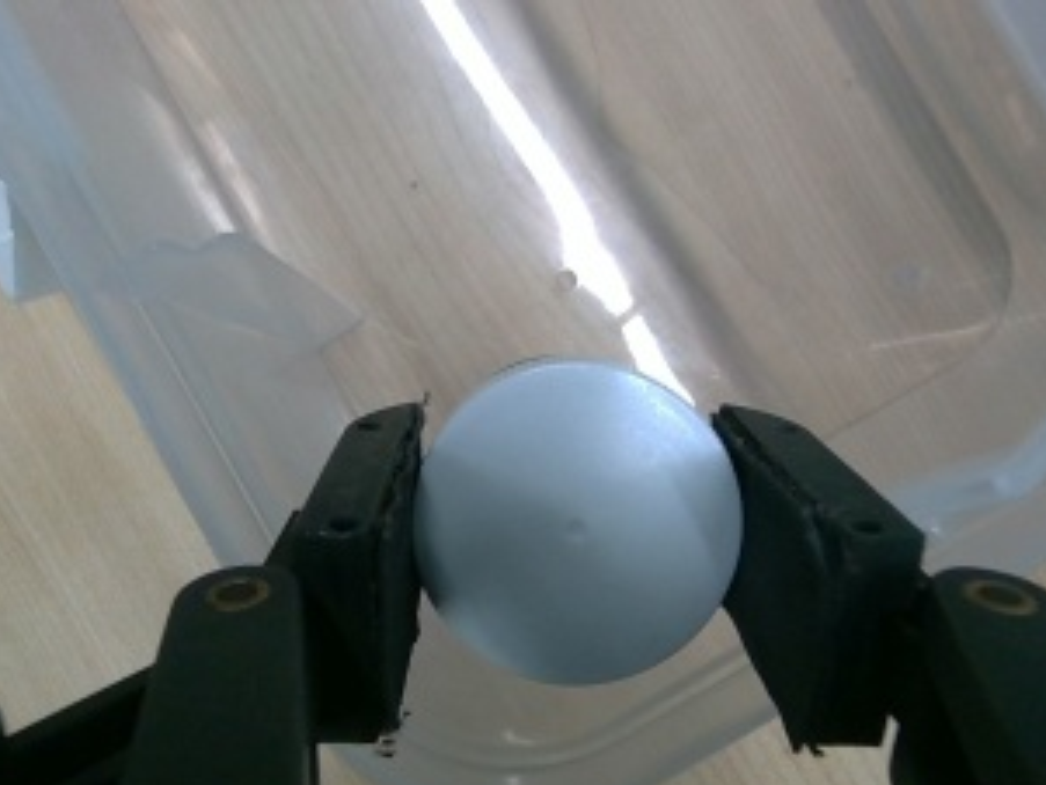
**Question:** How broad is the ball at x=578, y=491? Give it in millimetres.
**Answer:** 38 mm

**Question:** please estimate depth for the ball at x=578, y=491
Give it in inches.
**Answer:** 3.4 in

